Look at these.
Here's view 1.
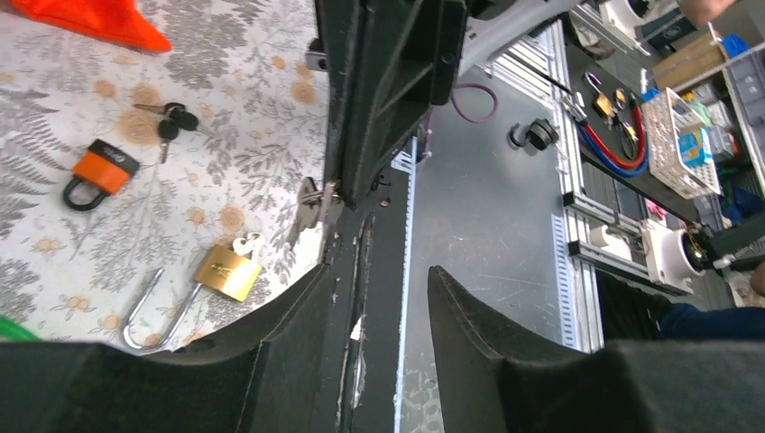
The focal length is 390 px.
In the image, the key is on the left.
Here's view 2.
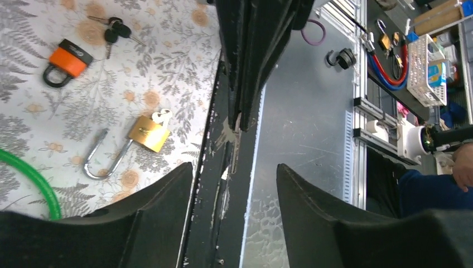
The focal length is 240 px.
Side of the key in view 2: left.
